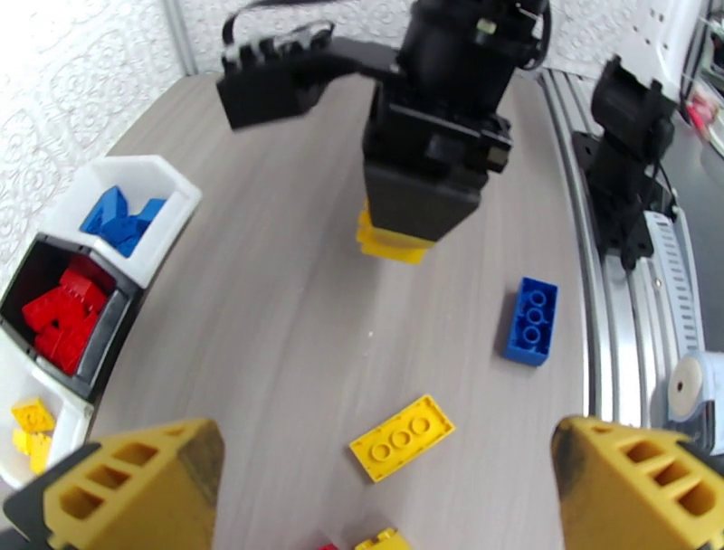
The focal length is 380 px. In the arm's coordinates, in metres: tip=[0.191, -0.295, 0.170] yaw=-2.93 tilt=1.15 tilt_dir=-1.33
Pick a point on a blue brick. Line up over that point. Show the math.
Blue brick: at (534, 321)
Going straight down, the gripper lands at: (400, 486)
Offset right in the picture ~ 0.106 m
Offset up in the picture ~ 0.114 m
Picture right, in the arm's axes = (cos(yaw), sin(yaw)) = (cos(-2.93), sin(-2.93)) = (-0.978, -0.210)
Picture up, in the arm's axes = (-sin(yaw), cos(yaw)) = (0.210, -0.978)
Move = offset right * picture right + offset up * picture up = 0.106 * (-0.978, -0.210) + 0.114 * (0.210, -0.978) = (-0.080, -0.134) m
New position = tip + move = (0.191, -0.295) + (-0.080, -0.134) = (0.111, -0.429) m
Length of the move = sqrt((-0.080)**2 + (-0.134)**2) = 0.156 m
Lined up already (within 0.02 m)? 0.156 >= 0.02, so no
